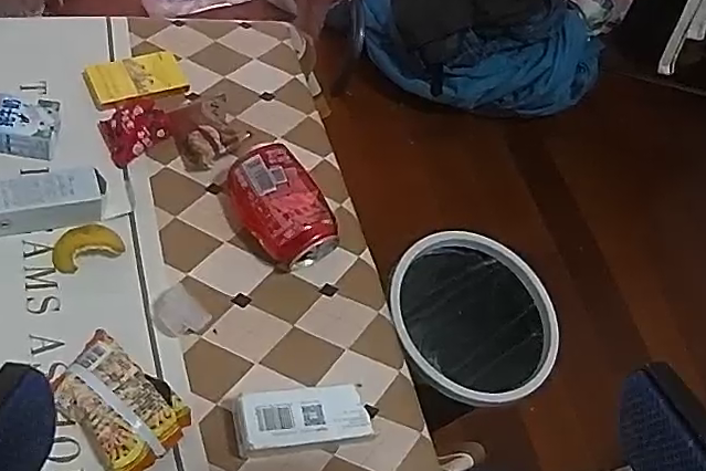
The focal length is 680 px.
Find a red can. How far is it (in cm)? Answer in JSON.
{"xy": [280, 202], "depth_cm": 58.5}
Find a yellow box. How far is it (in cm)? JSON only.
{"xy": [133, 79], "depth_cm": 67.2}
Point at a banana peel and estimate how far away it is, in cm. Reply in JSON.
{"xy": [88, 247], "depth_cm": 53.9}
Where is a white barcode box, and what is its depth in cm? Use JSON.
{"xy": [304, 417], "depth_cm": 48.3}
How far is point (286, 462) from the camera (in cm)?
48.6
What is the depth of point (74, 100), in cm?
64.1
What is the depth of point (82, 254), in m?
0.543
